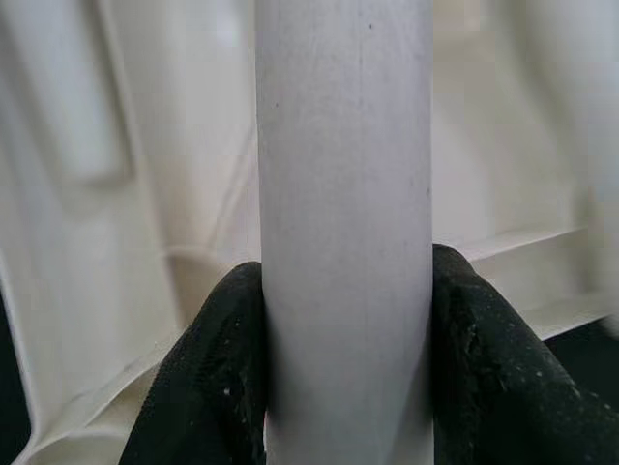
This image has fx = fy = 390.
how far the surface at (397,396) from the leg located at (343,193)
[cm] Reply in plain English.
Close to 3.6 centimeters.

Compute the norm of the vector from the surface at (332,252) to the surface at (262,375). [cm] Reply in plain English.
They're about 2.8 centimeters apart.

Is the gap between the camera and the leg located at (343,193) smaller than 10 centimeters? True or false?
True

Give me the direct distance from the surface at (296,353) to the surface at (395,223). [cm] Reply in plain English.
roughly 2.9 centimeters

